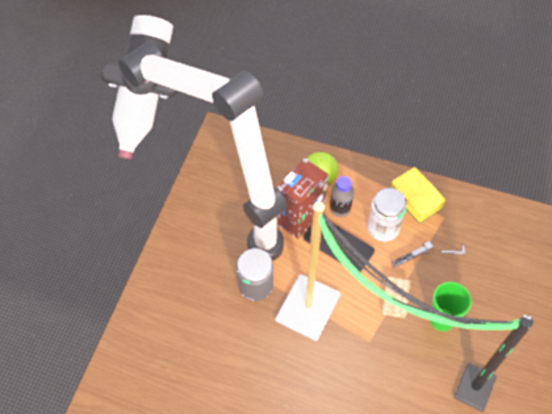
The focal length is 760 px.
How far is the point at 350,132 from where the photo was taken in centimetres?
279.0

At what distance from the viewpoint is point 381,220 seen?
159.3 centimetres

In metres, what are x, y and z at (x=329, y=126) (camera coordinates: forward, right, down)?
(2.801, 0.194, -0.295)

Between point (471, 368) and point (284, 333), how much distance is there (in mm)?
371

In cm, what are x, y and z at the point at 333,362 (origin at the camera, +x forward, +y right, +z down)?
(153.9, 11.3, 30.9)

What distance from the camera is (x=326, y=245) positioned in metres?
1.658

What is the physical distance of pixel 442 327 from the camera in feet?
5.089

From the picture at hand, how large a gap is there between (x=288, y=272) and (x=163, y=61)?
1.767 ft

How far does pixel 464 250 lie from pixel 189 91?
2.338ft

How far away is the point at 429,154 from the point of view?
2.743 metres

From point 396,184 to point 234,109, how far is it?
0.570 m

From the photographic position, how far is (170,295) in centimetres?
160.7

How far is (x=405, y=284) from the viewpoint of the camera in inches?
62.74

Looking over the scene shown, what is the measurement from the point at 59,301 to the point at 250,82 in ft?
4.796

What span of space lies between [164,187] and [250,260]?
1206 millimetres

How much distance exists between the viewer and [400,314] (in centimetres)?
157.5

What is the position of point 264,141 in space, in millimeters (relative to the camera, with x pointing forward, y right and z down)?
(1801, -27, -156)

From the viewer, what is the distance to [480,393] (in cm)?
149.6
